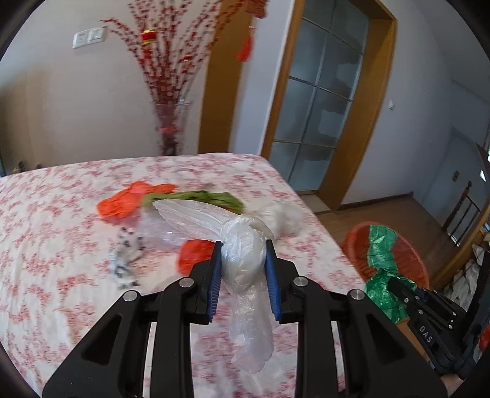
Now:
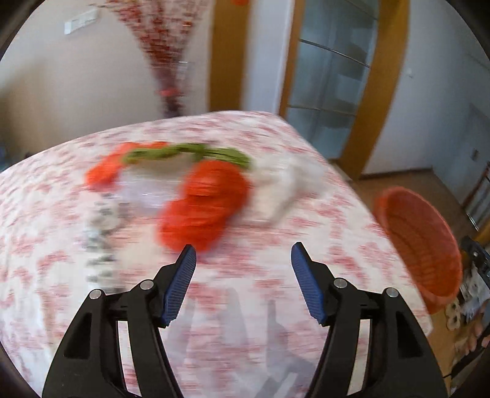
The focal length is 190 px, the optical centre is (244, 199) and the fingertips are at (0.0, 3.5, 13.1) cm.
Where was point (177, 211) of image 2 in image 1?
[191, 248]
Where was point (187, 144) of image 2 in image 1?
[195, 193]
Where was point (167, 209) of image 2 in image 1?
[182, 246]
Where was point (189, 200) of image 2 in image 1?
[201, 240]
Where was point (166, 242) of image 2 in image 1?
[181, 271]
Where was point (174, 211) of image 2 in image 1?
[188, 248]
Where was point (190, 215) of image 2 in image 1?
[201, 252]
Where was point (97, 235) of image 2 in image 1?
[122, 264]
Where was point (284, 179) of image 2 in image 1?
[271, 223]
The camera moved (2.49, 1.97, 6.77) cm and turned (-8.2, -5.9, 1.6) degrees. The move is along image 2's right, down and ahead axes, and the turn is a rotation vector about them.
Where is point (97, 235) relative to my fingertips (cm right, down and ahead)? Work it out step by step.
Match in image 1: (122, 264)
Lens distortion: too large to triangulate
Depth ≈ 17.2 cm
Right of the camera ≈ -17.5 cm
Down from the camera ≈ 4.3 cm
From the fingertips = (right, down, depth) - fingertips = (-17.5, 4.3, 17.2) - (0.0, 3.5, 13.1) = (-17.5, 0.8, 4.1) cm
Would closing now pinch that exact spot? no
